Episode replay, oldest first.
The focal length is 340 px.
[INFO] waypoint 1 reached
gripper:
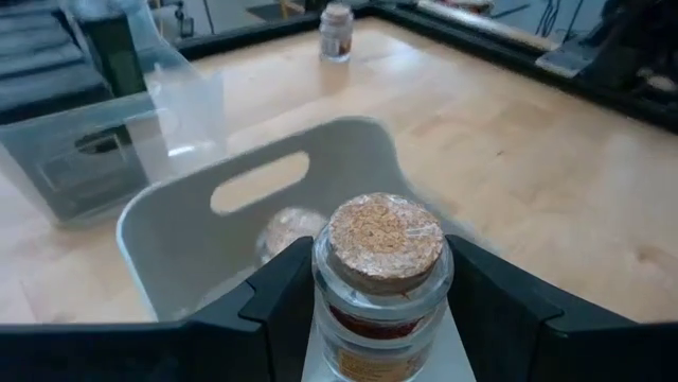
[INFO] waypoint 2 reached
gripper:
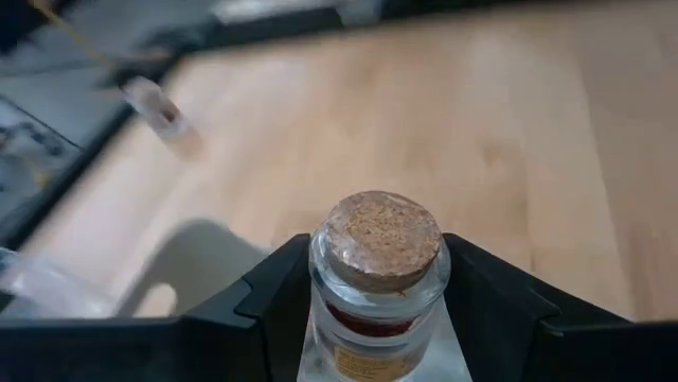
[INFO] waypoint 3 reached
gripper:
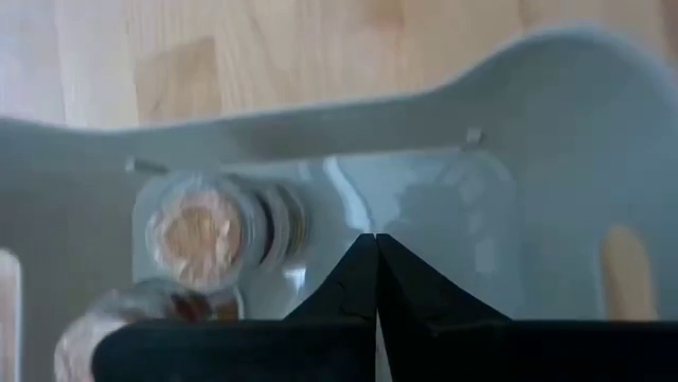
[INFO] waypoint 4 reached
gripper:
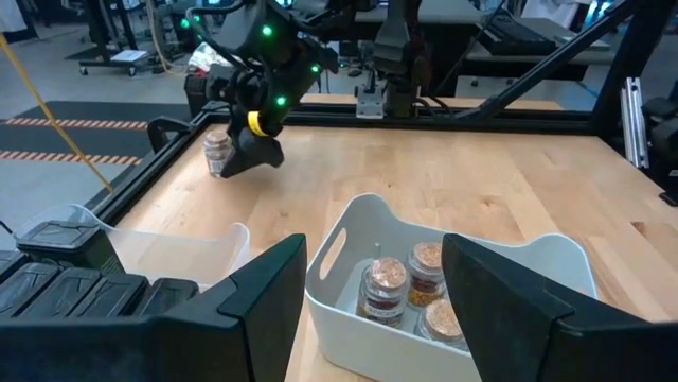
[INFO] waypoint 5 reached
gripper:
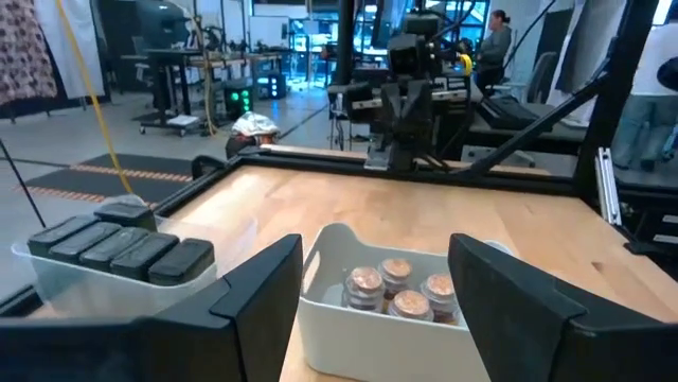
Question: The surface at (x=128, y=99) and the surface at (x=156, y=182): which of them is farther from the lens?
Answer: The surface at (x=128, y=99)

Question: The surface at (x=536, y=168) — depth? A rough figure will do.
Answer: 88 cm

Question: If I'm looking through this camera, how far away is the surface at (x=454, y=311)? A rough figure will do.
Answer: 31 cm

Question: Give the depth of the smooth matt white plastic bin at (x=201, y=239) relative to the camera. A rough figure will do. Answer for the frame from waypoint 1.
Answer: 17 cm

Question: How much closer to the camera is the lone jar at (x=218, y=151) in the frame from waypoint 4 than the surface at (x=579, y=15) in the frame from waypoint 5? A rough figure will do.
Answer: 293 cm

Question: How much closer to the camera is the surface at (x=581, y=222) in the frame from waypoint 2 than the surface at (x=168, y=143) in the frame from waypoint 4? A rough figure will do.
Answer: 34 cm

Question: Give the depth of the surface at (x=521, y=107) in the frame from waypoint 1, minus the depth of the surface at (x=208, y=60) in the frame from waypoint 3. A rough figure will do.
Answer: 22 cm

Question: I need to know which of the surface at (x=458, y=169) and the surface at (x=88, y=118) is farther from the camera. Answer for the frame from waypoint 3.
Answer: The surface at (x=88, y=118)

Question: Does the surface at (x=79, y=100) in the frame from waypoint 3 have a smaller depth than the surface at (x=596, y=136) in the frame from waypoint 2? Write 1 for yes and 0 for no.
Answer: 1

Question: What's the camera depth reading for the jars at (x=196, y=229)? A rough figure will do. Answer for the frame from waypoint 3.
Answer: 10 cm

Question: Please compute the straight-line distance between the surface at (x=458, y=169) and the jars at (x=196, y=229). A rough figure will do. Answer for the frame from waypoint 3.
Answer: 10 cm

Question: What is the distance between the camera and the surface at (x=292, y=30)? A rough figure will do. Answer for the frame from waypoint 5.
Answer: 509 cm

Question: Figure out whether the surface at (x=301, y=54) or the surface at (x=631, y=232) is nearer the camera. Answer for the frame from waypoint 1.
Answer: The surface at (x=631, y=232)

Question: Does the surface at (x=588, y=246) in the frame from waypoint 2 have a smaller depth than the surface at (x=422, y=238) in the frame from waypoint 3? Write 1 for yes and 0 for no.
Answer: 0

